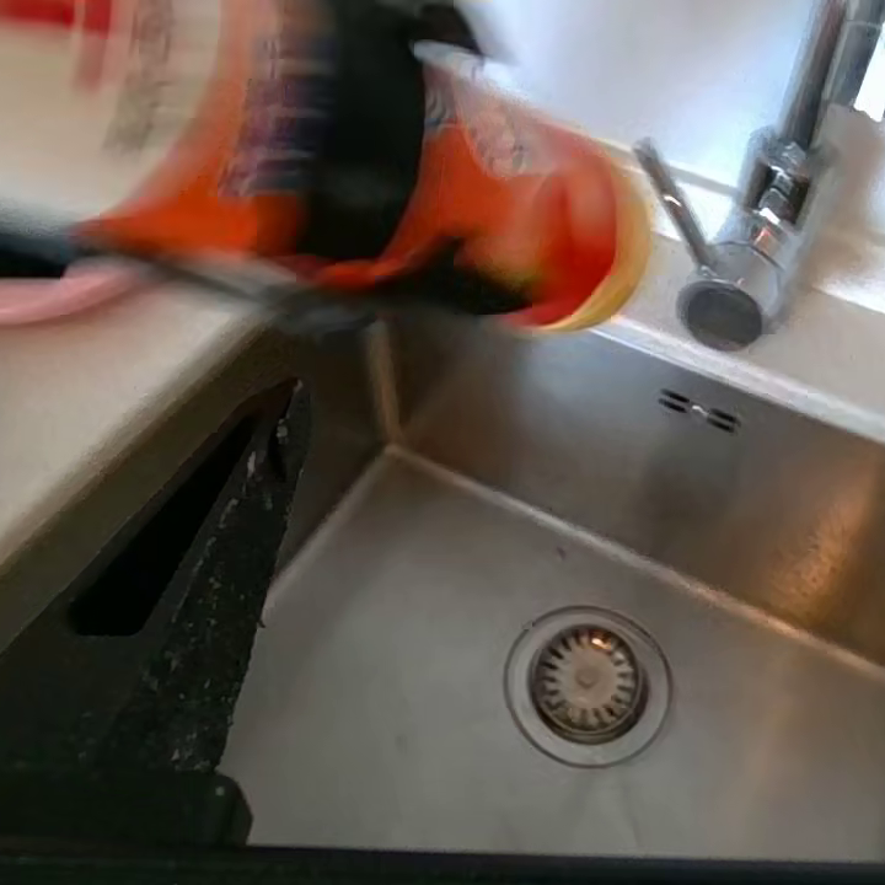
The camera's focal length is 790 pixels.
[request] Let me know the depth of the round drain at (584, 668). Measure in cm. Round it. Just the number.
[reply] 58
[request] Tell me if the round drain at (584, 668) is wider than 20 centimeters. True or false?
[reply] false
